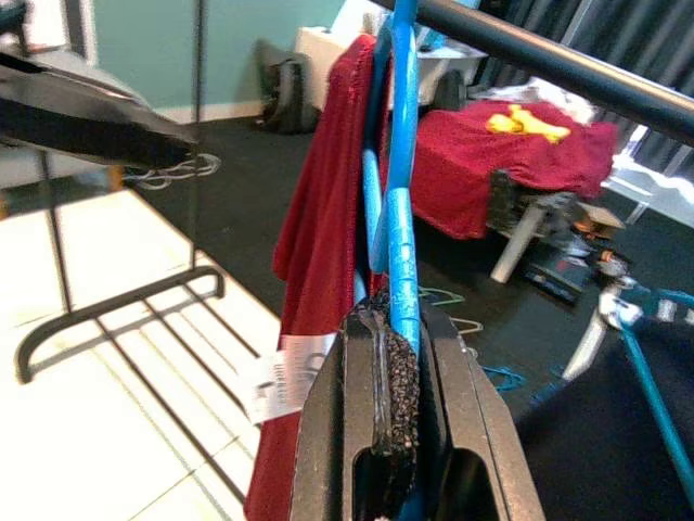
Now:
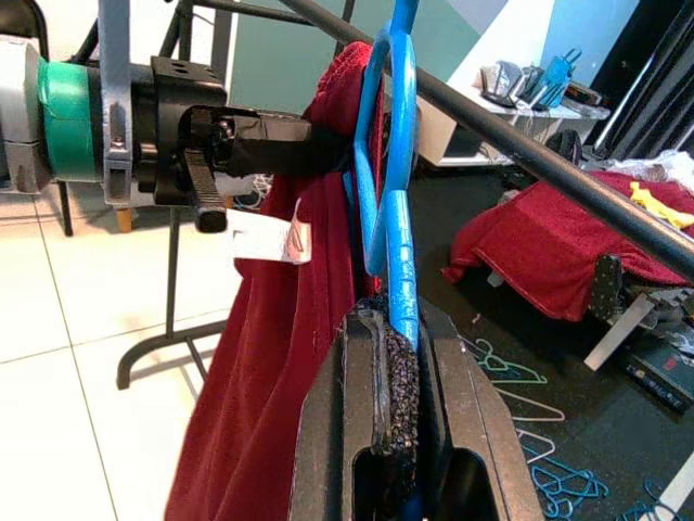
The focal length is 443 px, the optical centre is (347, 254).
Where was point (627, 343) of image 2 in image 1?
[525, 253]
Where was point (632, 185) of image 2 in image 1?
[511, 107]
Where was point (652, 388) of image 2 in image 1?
[549, 288]
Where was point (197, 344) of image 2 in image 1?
[106, 321]
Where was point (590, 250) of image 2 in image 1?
[483, 169]
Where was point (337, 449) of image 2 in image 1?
on the gripper
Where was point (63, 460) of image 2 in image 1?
out of view
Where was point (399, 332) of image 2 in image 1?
on the gripper
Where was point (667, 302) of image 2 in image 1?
[552, 207]
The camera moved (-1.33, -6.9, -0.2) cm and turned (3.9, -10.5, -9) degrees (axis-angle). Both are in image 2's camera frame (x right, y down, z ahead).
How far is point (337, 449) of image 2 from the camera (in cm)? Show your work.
In image 1: it moves with the camera, so can't triangulate
Depth by eye ≈ 6.6 cm
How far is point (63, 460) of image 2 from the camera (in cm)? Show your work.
In image 1: out of view, so can't triangulate
Depth by eye ≈ 85.9 cm
